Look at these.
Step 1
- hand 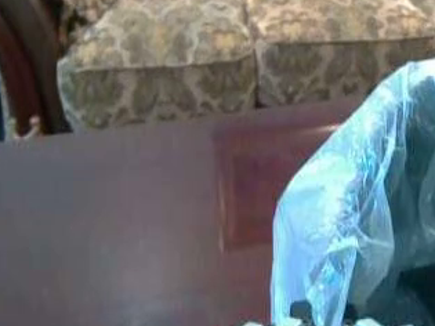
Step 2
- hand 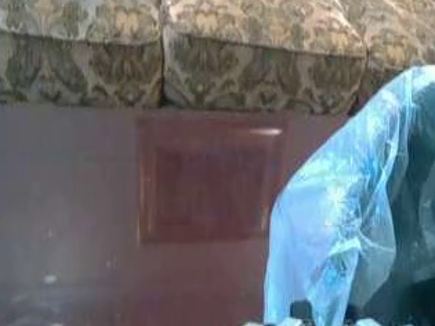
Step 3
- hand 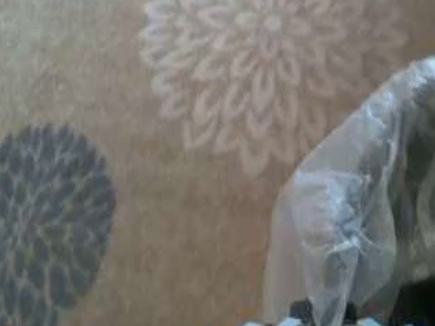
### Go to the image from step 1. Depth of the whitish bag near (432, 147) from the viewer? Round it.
22 centimeters

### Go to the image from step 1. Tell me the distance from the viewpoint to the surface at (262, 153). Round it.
82 centimeters

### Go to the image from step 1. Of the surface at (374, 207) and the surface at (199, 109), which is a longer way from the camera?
the surface at (199, 109)

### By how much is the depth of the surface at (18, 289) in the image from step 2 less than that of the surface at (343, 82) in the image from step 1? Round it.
71 centimeters

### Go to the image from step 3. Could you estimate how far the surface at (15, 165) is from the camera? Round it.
73 centimeters

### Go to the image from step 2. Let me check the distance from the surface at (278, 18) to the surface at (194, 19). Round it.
22 centimeters

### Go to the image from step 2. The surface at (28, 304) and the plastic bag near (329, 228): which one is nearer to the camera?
the plastic bag near (329, 228)

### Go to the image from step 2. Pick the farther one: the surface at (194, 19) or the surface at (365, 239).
the surface at (194, 19)

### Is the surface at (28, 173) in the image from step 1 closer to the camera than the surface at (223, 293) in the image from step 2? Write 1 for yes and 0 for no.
0

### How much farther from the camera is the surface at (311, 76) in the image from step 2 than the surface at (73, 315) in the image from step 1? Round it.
58 centimeters

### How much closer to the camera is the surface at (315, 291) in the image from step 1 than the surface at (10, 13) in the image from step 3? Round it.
68 centimeters

